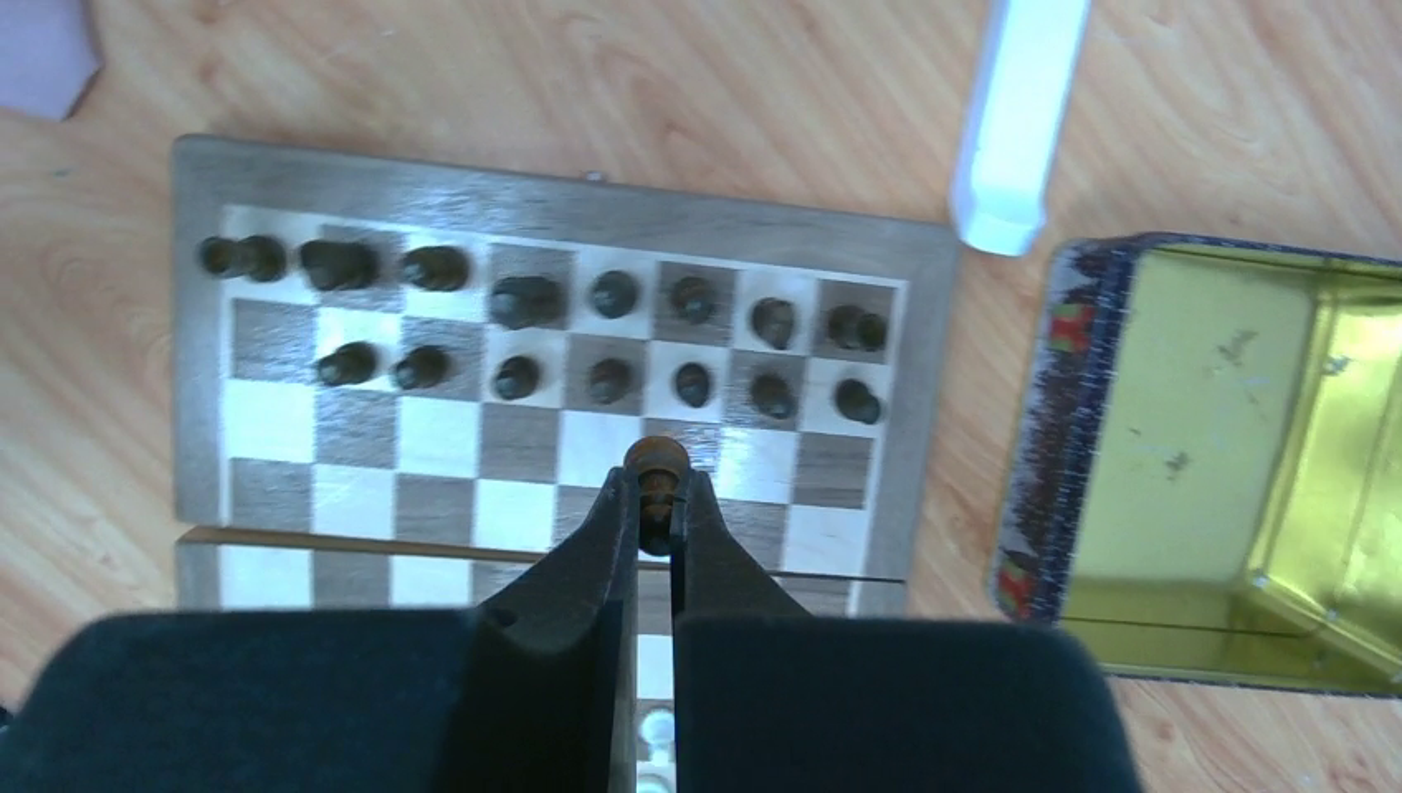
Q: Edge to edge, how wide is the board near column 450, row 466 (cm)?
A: 14.2 centimeters.
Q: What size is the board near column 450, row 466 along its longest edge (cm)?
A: 28.6 centimeters.
